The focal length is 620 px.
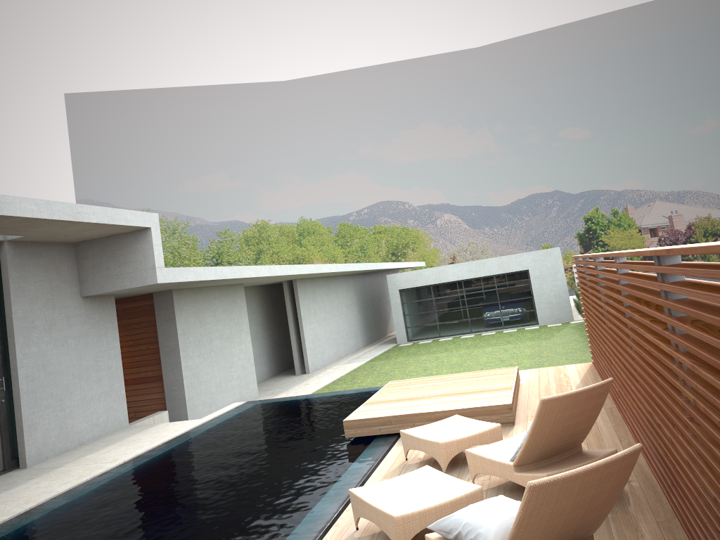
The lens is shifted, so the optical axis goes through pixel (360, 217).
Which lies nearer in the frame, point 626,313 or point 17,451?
point 626,313

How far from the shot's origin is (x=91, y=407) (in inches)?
402

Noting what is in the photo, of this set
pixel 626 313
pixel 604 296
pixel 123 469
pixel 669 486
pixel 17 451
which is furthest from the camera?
pixel 17 451

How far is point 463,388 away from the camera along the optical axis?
326 inches

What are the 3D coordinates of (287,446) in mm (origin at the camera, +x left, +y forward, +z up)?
(901, 7690, -2825)

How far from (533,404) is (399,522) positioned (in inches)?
167

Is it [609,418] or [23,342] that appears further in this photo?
[23,342]

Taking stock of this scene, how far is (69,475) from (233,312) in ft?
24.9

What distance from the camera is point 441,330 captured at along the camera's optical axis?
80.5 feet

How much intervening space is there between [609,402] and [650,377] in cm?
341

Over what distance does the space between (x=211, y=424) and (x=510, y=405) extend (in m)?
5.22

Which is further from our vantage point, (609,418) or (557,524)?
(609,418)

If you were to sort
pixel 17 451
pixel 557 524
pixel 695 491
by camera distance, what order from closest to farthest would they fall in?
pixel 557 524 → pixel 695 491 → pixel 17 451

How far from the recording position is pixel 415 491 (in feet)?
14.7

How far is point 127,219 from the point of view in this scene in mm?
9571

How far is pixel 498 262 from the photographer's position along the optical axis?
2394 centimetres

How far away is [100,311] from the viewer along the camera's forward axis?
10.8 m

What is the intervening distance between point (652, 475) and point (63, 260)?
356 inches

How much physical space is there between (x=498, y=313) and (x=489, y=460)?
64.3ft

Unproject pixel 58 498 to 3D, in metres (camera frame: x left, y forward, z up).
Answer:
(3.35, 6.91, -3.12)

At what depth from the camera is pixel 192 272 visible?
36.4ft

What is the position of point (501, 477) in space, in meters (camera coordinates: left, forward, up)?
(-1.10, 4.83, -2.01)

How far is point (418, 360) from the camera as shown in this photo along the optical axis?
18686 millimetres
